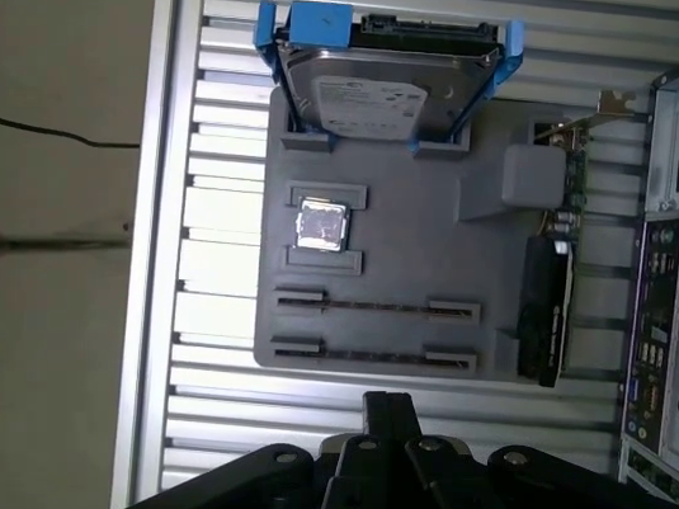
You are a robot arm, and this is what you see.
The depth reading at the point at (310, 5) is 21.4 cm.
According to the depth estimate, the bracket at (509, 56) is 20.9 cm from the camera.
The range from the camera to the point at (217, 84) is 37.5 cm.
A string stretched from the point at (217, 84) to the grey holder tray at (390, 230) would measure 16.8 cm.
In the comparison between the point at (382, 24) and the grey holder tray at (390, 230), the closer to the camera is the point at (382, 24).
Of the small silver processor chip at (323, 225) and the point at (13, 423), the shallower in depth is the small silver processor chip at (323, 225).
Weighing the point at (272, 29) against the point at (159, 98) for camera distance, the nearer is the point at (272, 29).
